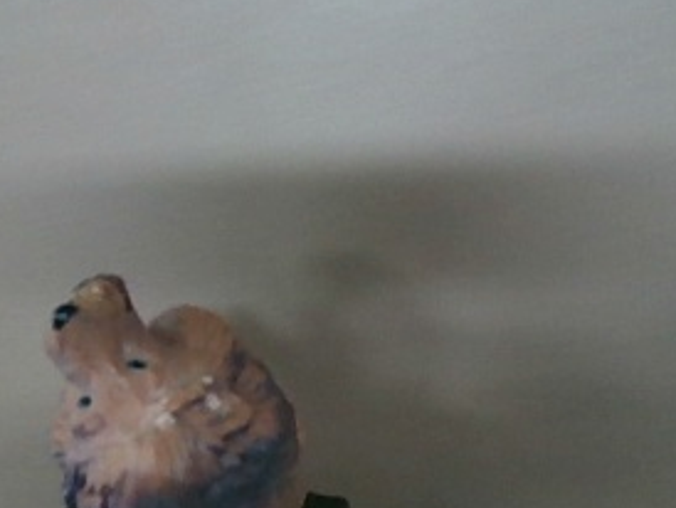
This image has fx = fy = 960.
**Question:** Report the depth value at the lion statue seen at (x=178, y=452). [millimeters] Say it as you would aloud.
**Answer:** one hundred thirty-four millimetres

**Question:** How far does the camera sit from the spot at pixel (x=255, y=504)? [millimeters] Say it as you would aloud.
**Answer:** one hundred forty-two millimetres

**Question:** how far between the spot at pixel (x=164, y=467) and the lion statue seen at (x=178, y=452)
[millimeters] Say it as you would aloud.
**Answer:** three millimetres

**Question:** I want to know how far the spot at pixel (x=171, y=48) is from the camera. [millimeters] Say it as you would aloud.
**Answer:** two hundred nineteen millimetres

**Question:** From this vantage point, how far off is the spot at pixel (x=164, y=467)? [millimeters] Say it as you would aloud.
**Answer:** one hundred thirty-three millimetres

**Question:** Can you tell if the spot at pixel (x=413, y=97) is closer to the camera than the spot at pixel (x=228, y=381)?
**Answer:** no

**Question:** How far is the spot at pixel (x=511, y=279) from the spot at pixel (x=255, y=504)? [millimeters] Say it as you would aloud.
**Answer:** one hundred three millimetres

